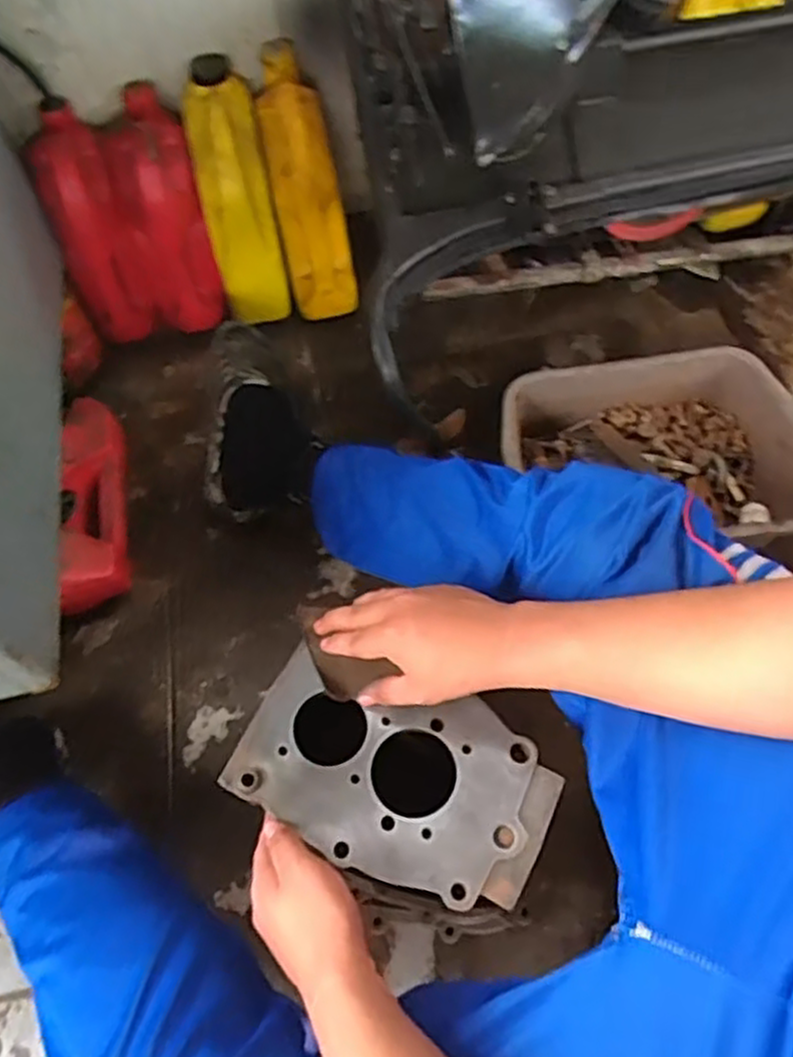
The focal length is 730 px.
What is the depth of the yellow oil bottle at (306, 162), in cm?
103.6
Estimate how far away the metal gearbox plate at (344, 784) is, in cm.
57.1
